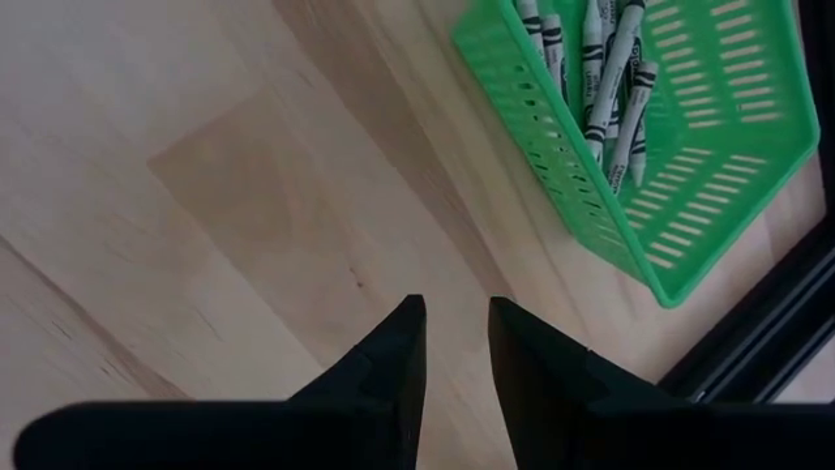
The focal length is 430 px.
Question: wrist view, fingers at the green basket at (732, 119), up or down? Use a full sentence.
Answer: The gripper, to aim squarely at the green basket, must move in the image up.

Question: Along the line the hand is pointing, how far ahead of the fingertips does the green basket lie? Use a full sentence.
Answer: The forward distance from the fingertips along the gripper's pointing direction to the green basket is 12.2 cm.

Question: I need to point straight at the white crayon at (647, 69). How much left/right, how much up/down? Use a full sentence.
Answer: Aligning the claw with the white crayon at (647, 69) in the gripper's frame takes 9.4 cm right and 6.0 cm up.

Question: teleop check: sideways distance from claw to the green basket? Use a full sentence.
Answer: The lateral move that lines the hand up with the green basket is 14.4 cm right.

